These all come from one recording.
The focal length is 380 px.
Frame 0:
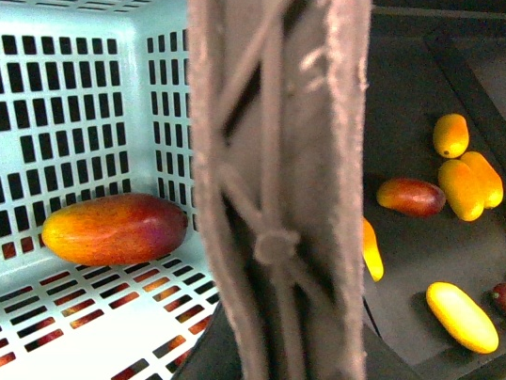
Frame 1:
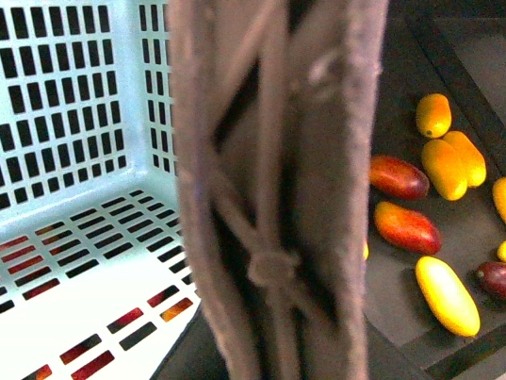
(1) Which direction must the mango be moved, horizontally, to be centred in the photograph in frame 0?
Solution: right
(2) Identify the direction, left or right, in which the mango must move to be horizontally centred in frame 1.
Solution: left
